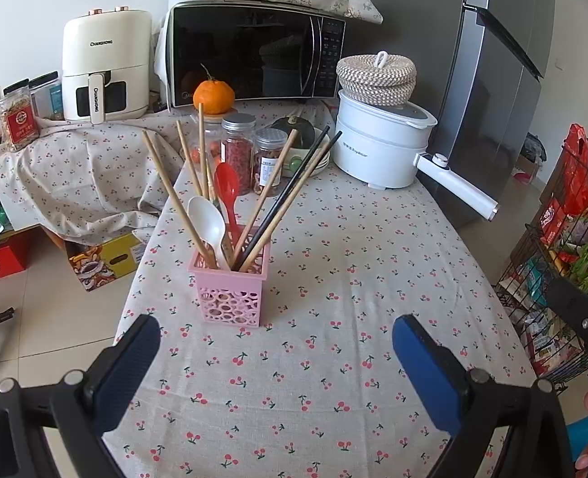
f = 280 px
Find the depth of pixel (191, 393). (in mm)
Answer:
About 244 mm
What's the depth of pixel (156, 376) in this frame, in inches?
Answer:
About 9.8 in
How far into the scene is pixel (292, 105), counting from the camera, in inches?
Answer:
About 28.6 in
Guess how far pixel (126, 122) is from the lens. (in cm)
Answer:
About 52.6 cm
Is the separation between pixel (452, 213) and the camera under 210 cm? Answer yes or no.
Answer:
Yes
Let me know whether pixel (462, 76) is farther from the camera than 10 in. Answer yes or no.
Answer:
Yes
